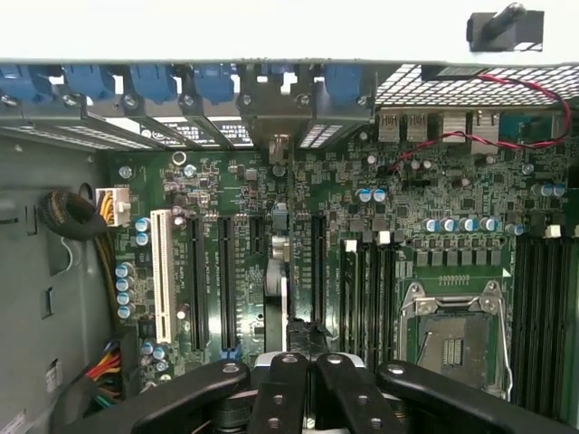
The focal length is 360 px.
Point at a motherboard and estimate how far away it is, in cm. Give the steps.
Pixel: (394, 252)
Edge pixels: (116, 249), (515, 261)
Size in pixels = √((515 − 116)² + (261 − 249)²) = 399 px
Real size ≈ 27.5 cm
Depth = focal length × real size / size in pixels = 360 × 27.5 / 399 = 24.8 cm
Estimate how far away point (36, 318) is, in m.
0.171
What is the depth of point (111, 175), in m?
0.231
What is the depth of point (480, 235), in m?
0.245
